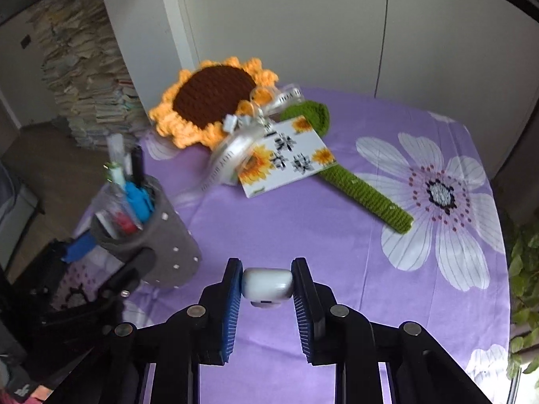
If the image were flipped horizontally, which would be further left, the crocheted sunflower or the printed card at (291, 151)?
the printed card
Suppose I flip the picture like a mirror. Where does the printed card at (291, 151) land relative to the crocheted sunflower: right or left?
left
